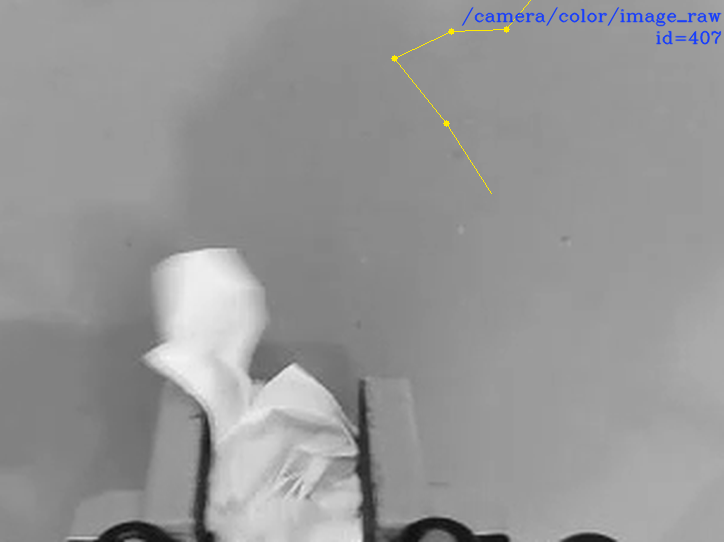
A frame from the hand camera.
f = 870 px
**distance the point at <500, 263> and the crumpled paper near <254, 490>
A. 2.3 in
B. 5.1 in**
A

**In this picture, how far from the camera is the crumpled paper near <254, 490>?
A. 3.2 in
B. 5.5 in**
B

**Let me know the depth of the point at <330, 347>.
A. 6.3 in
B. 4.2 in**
A

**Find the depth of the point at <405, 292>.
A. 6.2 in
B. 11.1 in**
A

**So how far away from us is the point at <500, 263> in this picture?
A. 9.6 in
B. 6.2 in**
B

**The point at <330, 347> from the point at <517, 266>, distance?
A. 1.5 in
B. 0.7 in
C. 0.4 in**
A

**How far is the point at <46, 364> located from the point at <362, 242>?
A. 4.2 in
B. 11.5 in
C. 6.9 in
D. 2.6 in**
D

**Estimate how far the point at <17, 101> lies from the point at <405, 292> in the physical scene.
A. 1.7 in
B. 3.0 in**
B

